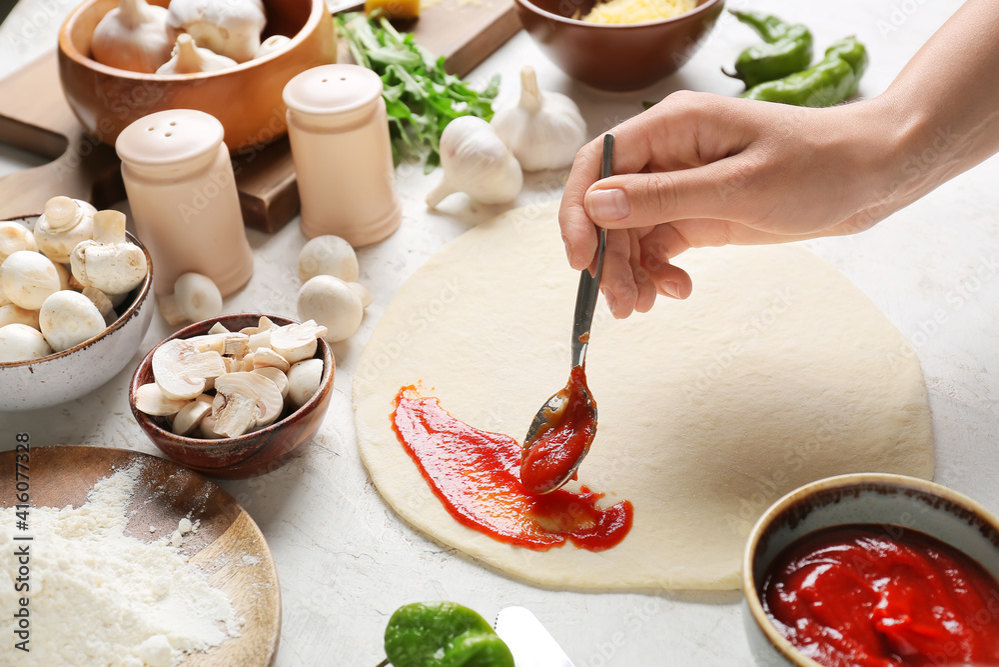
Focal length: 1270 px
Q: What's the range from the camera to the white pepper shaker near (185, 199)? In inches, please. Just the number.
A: 26.3
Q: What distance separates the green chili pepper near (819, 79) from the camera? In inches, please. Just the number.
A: 31.7
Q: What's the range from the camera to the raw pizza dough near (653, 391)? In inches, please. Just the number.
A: 25.3
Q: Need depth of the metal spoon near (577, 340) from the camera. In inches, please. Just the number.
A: 23.9
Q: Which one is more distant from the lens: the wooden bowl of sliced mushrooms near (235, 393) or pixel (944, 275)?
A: pixel (944, 275)
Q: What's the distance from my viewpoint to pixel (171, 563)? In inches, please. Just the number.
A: 21.8
